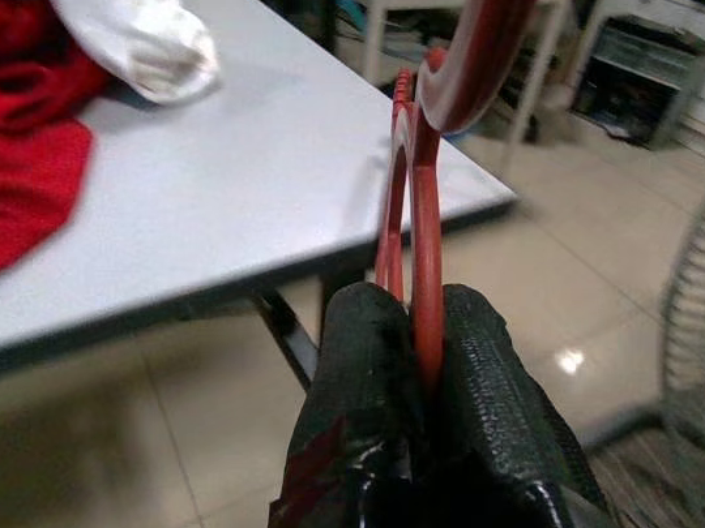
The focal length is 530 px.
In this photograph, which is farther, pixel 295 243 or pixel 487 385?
pixel 295 243

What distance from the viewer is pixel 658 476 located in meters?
0.477

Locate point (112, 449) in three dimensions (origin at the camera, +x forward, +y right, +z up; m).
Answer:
(0.915, -0.411, -0.318)

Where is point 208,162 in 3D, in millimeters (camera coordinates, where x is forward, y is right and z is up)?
(285, -78, 55)

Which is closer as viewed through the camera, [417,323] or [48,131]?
[417,323]

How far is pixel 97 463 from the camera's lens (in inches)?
35.28

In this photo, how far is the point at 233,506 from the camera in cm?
86.3

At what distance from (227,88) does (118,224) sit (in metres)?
0.139

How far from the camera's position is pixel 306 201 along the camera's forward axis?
0.273 metres

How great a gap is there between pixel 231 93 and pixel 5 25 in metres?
0.119

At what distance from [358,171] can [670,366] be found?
25.8 cm

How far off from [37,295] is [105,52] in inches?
5.37

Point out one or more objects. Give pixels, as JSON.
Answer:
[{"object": "red hanger", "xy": [424, 147]}]

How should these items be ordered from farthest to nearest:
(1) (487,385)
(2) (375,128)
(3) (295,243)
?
(2) (375,128)
(3) (295,243)
(1) (487,385)

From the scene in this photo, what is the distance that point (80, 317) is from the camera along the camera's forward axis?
0.664 ft

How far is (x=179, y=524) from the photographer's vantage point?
84.0cm

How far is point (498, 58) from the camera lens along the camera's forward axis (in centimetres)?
5.6

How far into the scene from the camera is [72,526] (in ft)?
2.725
